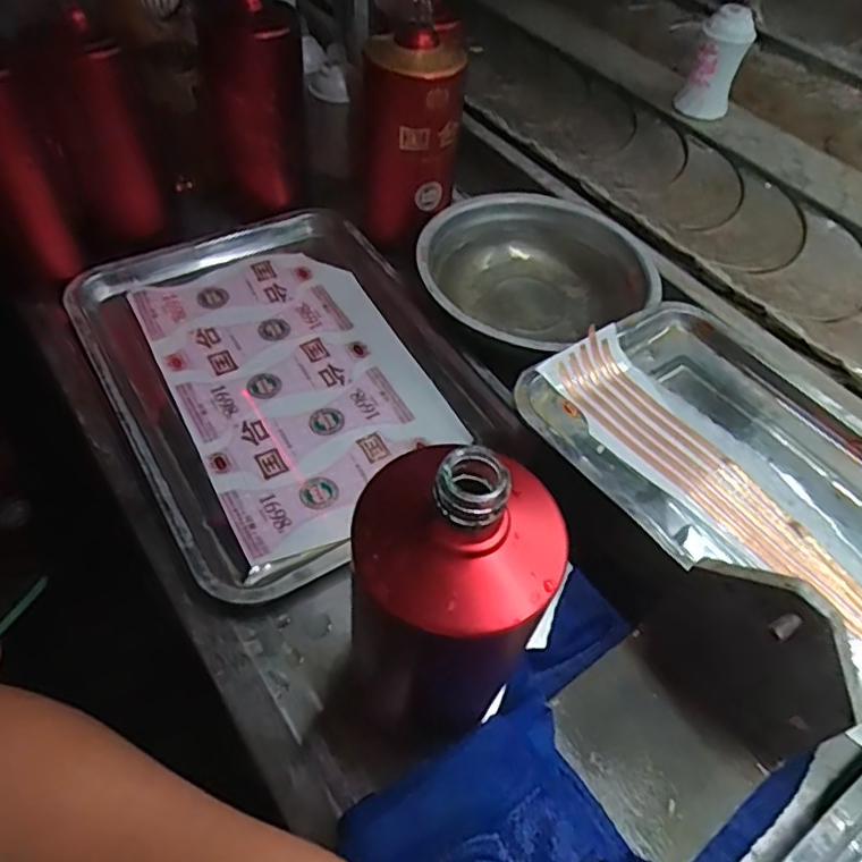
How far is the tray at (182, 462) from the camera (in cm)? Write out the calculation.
Endpoints: (164, 248), (329, 574)
Actual span ~ 28.7 cm
Span in pixels = sqrt((329 - 164)**2 + (574 - 248)**2) = 365 px
Focal length ~ 660 px
Depth = focal length * actual span / span in pixels = 660 * 28.7 / 365 = 51.9 cm
